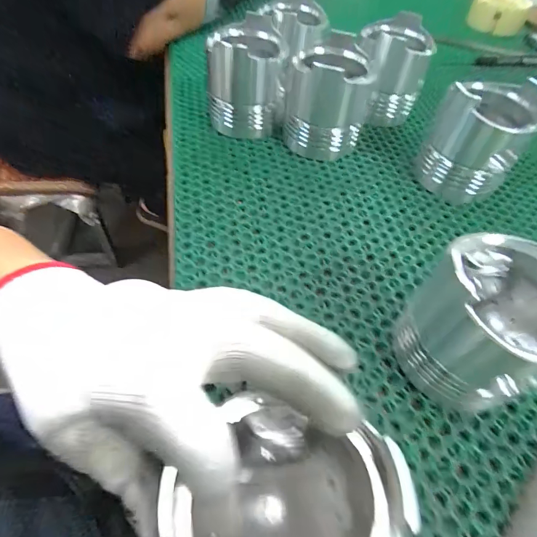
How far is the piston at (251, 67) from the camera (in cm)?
40.7
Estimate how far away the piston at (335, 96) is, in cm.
39.2
